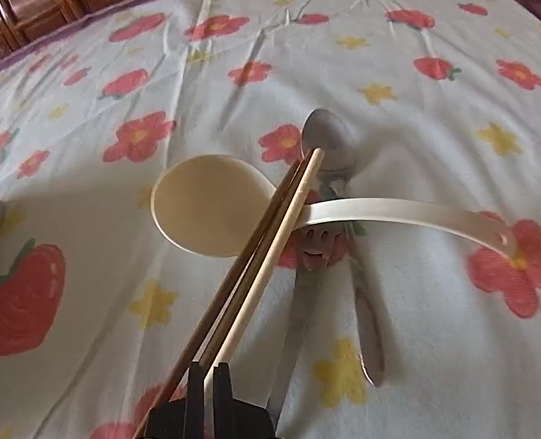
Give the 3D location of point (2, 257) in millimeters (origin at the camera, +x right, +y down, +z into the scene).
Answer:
(-183, 20, 209)

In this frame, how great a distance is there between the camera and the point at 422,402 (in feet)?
0.396

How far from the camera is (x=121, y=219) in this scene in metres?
0.204

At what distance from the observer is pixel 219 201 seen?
176mm

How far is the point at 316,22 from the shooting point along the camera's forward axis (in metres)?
0.319

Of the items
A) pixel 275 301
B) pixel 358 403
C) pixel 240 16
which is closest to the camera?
pixel 358 403

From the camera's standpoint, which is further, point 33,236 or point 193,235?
point 33,236

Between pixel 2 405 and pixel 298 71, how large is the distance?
292 millimetres

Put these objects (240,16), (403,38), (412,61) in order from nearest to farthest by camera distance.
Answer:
1. (412,61)
2. (403,38)
3. (240,16)

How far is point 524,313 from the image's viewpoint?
13.3 centimetres

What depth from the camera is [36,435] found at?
0.130 meters

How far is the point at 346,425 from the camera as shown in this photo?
0.395 ft

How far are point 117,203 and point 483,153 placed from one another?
0.219 metres

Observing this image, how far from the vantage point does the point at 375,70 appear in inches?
9.95

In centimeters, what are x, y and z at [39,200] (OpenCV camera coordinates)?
(-16.6, -2.0, 23.6)

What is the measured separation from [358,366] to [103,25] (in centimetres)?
55.8

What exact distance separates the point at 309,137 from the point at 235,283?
91mm

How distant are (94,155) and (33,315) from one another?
128 mm

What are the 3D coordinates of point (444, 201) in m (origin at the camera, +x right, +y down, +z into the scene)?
(0.088, -0.012, 0.174)

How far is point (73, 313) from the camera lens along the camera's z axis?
0.557 feet

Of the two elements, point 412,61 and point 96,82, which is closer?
point 412,61

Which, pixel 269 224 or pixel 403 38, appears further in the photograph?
pixel 403 38

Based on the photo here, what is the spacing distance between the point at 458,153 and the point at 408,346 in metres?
0.117
